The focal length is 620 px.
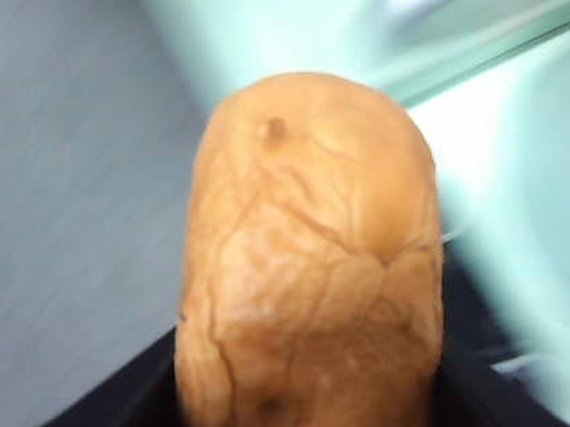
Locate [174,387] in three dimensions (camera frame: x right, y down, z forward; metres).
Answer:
(-0.019, 0.031, 0.110)

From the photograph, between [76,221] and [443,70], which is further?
[76,221]

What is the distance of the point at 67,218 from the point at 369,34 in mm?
170

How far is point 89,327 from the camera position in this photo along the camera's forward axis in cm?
29.6

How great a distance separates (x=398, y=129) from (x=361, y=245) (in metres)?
0.02

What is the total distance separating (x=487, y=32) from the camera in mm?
266

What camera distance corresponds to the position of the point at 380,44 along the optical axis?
0.814ft

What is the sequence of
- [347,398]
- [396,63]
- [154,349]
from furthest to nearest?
[396,63] > [154,349] > [347,398]

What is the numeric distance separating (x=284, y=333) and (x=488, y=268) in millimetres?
207

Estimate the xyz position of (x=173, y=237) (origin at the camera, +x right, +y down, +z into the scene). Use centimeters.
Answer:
(-5.6, 1.2, 31.2)

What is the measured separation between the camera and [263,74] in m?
0.25

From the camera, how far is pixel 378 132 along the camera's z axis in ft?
0.32

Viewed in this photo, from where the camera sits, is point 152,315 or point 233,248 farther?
point 152,315

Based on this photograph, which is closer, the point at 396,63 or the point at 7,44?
the point at 396,63

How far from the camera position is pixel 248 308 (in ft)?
0.29

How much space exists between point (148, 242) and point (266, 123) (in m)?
0.22

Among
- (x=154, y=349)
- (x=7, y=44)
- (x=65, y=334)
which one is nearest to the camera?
(x=154, y=349)

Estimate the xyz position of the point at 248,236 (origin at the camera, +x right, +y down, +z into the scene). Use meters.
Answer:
(-0.005, 0.003, 0.090)

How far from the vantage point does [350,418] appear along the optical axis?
8.8 cm

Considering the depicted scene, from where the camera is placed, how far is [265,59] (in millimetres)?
247

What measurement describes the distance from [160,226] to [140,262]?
0.02 metres

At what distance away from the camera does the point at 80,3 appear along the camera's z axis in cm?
33.5

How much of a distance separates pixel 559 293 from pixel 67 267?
8.98 inches
